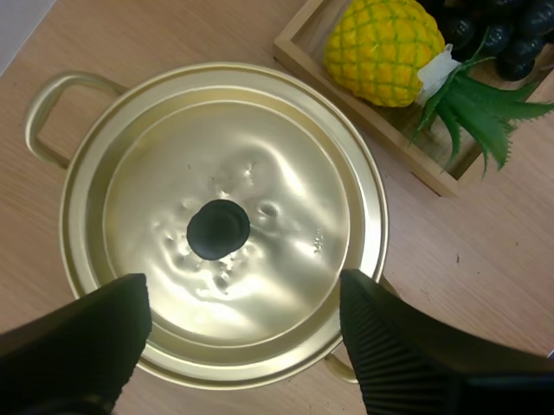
What distance separates the spot at pixel (112, 148) from the camera?
[1] 6.9 inches
[2] 9.9 inches
[3] 4.8 inches
[4] 3.3 inches
1
What's the camera's distance to the spot at pixel (466, 323)?
[1] 21.3 inches
[2] 9.9 inches
2
quick q: the spot at pixel (283, 151) farther from cam than the spot at pixel (27, 230)?
[1] No
[2] Yes
1
Depth order question: does the spot at pixel (239, 380) come after the spot at pixel (98, 322) going away from the camera?
[1] Yes
[2] No
1
